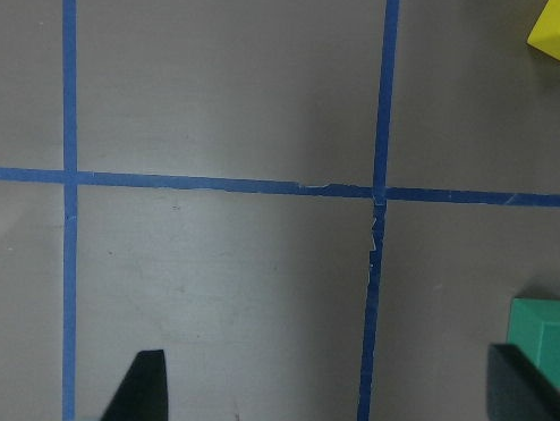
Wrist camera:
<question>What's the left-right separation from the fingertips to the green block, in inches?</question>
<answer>7.2 inches right</answer>
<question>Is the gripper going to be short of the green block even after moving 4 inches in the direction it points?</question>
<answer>yes</answer>
